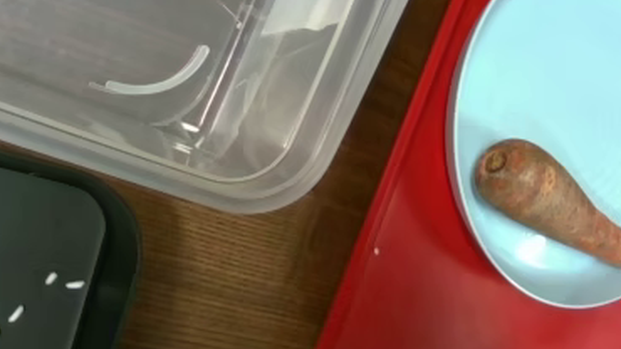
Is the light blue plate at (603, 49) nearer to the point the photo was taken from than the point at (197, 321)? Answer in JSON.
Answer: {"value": false}
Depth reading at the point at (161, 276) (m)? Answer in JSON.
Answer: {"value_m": 0.216}
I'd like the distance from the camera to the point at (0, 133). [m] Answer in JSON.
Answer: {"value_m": 0.103}
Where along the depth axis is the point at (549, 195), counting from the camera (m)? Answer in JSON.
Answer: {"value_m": 0.229}
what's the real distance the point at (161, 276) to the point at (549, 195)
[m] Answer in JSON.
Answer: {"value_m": 0.165}
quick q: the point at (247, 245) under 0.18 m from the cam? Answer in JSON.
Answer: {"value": false}
